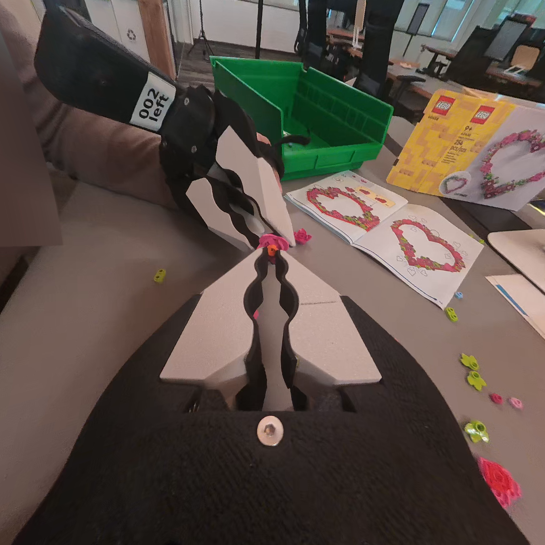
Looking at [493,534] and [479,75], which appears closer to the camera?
[493,534]

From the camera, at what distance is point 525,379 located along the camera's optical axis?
0.688ft

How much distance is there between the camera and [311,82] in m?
0.488

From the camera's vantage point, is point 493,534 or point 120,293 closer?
point 493,534

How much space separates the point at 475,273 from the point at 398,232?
0.105 meters

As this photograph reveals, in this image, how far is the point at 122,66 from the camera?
0.474ft

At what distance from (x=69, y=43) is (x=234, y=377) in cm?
18.8

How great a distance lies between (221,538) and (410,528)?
0.103ft

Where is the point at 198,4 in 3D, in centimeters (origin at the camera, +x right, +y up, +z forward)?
(-127.5, 462.4, 394.4)

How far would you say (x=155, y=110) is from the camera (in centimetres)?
18.6

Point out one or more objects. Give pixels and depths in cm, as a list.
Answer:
- yellow box (473,147): 34.6 cm
- flower (267,239): 14.9 cm
- open booklet (384,230): 32.0 cm
- green bin (324,123): 48.5 cm

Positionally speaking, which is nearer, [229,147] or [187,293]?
[229,147]

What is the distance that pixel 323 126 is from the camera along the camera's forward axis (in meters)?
0.490

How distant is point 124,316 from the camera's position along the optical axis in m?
0.198

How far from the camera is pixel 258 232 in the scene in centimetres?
20.2

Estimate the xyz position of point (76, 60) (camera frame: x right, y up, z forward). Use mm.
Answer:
(-108, 117, 126)

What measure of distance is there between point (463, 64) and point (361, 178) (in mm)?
4045

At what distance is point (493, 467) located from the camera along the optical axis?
159 millimetres
